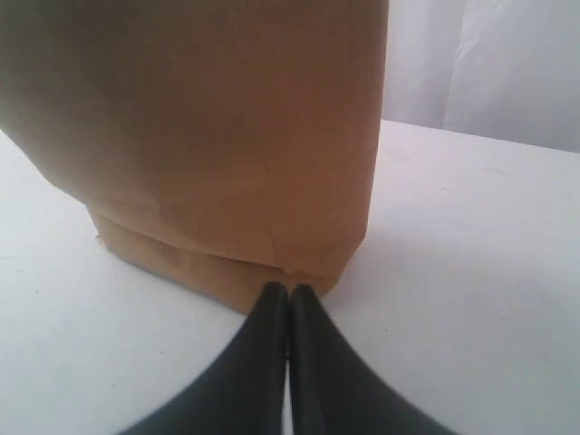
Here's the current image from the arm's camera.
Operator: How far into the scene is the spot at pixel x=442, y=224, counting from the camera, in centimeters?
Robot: 47.1
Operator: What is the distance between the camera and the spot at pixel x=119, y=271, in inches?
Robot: 16.1
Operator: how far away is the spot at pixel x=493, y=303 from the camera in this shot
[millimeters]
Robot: 373
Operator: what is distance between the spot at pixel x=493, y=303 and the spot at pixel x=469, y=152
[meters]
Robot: 0.297
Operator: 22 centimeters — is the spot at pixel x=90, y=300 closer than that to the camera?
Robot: nope
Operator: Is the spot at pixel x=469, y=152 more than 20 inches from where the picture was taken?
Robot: yep
